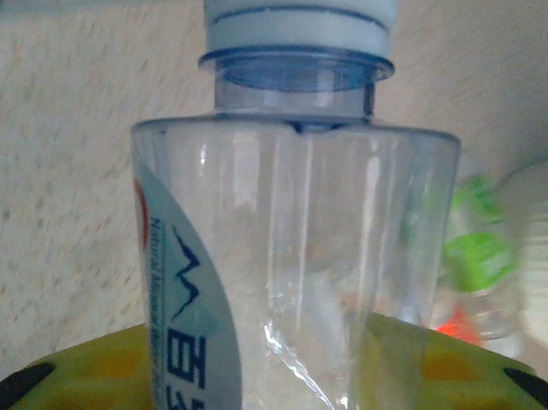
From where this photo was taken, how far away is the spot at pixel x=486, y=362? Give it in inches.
2.6 inches

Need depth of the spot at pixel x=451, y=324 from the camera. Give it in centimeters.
21.8 centimeters

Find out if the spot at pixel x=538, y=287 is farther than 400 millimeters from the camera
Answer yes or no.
no

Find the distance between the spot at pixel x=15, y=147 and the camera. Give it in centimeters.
18.3 centimeters

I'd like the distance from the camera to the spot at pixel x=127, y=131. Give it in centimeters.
20.8 centimeters

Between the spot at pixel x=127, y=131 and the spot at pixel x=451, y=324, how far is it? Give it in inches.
9.3 inches

